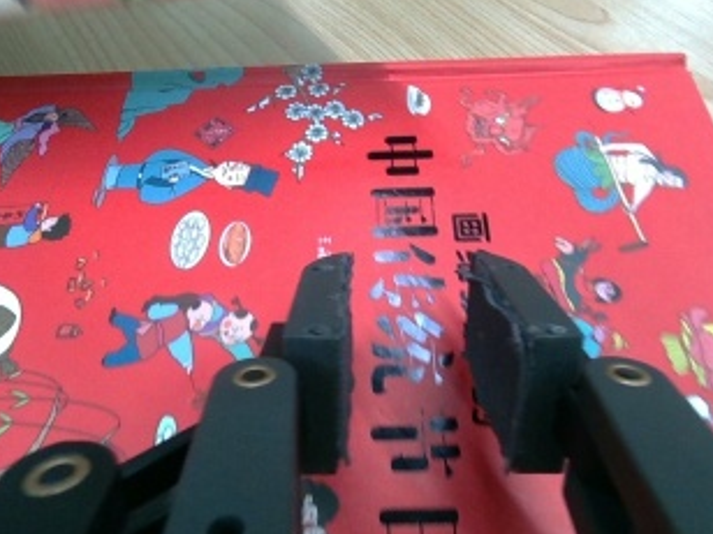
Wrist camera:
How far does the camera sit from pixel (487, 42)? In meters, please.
The depth is 0.179 meters.
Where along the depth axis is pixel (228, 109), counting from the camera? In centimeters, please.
Approximately 15.4 centimeters.
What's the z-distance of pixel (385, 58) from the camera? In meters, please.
It's about 0.178 meters away.
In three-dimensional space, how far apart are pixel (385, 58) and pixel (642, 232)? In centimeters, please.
About 10.5 centimeters, straight-line.
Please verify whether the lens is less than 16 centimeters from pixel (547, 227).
Yes
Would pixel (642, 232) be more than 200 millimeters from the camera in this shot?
No
